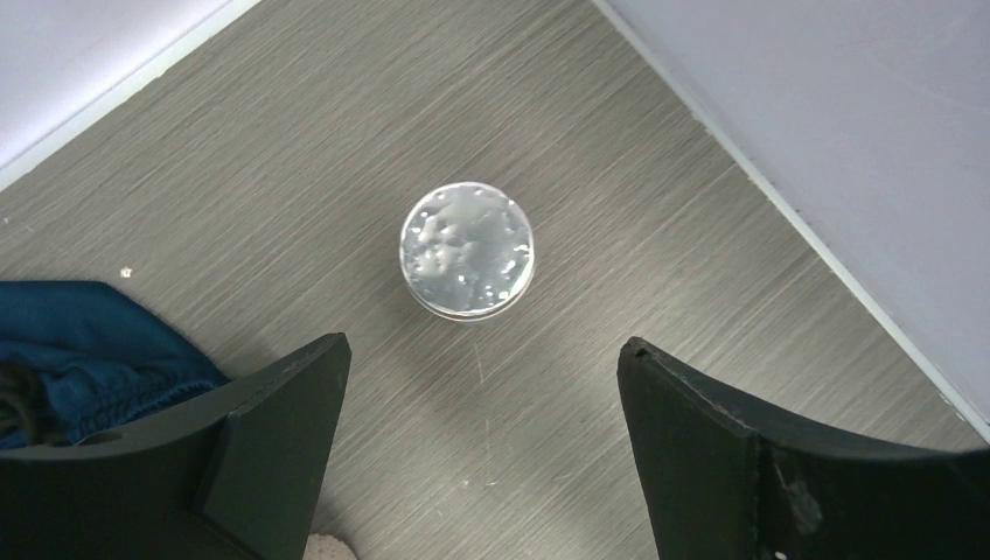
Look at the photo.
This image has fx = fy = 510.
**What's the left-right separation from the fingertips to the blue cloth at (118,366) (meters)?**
left by 0.231 meters

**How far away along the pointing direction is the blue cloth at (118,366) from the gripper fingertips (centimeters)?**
approx. 8.2 centimeters

